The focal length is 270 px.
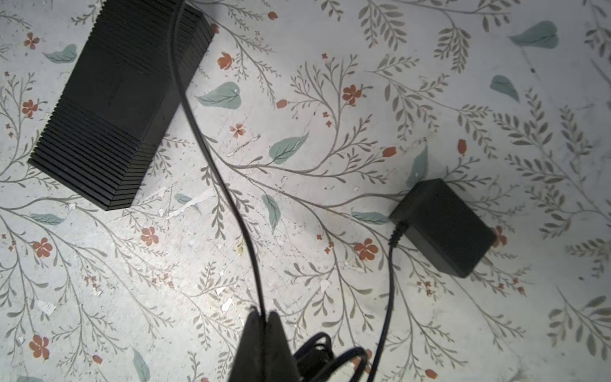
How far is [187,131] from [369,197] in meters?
0.14

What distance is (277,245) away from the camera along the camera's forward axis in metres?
0.20

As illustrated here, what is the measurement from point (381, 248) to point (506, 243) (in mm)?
86

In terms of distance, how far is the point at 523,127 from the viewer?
0.690 ft

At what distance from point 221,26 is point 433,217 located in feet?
0.63

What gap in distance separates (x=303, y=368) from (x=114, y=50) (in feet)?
0.69

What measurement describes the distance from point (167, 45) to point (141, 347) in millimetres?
210

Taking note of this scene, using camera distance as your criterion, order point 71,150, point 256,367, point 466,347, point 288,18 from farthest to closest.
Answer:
point 466,347 → point 288,18 → point 71,150 → point 256,367

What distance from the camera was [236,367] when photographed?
0.07 m

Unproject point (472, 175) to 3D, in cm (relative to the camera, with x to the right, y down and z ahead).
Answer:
(11.5, -1.1, 20.9)

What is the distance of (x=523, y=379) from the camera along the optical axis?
220mm

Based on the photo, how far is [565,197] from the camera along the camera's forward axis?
21.6cm

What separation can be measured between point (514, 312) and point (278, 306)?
0.545ft

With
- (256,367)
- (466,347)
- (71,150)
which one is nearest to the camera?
(256,367)

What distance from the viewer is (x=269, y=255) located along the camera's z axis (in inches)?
7.85

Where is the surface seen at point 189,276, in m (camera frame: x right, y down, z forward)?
(-0.089, 0.061, 0.195)

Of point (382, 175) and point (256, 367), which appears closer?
point (256, 367)

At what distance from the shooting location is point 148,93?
16.0 centimetres

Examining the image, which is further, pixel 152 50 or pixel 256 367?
pixel 152 50

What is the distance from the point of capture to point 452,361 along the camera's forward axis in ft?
0.71

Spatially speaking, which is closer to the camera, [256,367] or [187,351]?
[256,367]

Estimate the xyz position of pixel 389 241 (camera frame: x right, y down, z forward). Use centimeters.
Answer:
(5.7, 3.3, 20.2)

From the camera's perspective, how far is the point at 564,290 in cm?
21.9
